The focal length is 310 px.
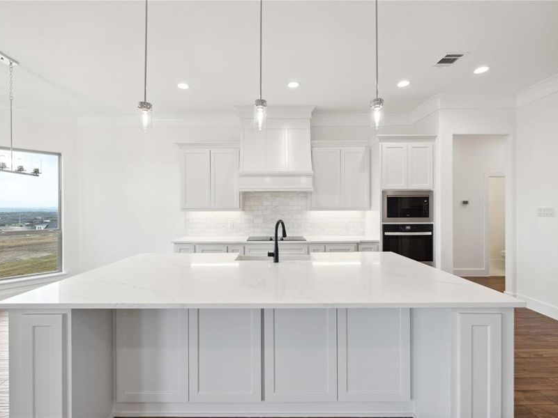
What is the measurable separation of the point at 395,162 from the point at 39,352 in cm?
422

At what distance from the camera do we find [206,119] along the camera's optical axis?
5.01 metres

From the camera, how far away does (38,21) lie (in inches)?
97.2

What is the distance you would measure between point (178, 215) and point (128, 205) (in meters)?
0.85

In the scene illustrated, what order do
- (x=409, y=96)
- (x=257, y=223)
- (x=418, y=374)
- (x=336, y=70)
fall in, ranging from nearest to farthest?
(x=418, y=374) < (x=336, y=70) < (x=409, y=96) < (x=257, y=223)

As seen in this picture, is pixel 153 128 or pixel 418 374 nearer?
pixel 418 374

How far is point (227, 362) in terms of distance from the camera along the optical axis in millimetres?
1907

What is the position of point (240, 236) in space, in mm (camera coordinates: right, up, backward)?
(-620, -445, -4968)

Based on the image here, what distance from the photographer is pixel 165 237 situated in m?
5.05

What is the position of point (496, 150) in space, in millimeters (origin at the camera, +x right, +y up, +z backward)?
(4283, 1151, -6117)

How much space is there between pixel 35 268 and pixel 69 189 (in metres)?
1.33

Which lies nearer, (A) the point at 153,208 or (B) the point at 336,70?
(B) the point at 336,70

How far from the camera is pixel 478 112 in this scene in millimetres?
4285

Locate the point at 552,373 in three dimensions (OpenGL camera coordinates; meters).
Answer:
(2.25, -1.35, -2.56)

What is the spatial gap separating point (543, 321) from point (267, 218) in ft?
12.4

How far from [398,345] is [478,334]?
0.54m

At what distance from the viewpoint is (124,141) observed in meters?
5.05

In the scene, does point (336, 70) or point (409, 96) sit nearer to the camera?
point (336, 70)

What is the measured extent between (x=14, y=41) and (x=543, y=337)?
592cm

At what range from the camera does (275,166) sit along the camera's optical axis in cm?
457

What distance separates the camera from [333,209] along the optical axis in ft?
15.5

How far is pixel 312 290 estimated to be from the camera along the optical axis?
1598mm

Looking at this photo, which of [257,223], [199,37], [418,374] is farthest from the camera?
[257,223]
